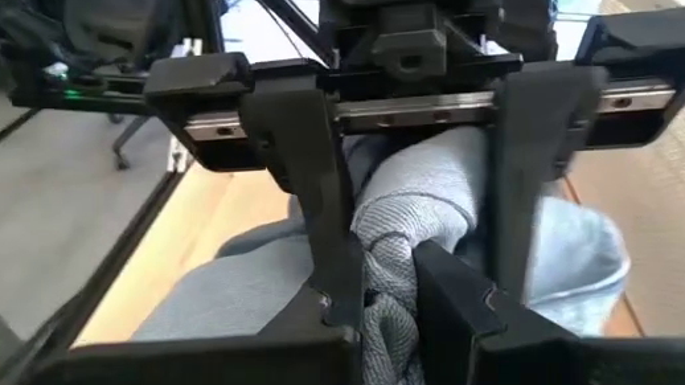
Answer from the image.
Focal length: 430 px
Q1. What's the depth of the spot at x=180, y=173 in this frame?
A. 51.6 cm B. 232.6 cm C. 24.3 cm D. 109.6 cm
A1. A.

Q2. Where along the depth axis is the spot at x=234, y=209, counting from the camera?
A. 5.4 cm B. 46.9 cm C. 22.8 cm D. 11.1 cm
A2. B.

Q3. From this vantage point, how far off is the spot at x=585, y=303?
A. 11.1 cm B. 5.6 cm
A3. A.

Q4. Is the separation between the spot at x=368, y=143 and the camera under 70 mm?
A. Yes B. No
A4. B.

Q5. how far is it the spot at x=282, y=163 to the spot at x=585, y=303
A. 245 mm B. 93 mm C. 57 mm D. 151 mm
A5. B.

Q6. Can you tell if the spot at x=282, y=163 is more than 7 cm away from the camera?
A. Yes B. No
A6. A.

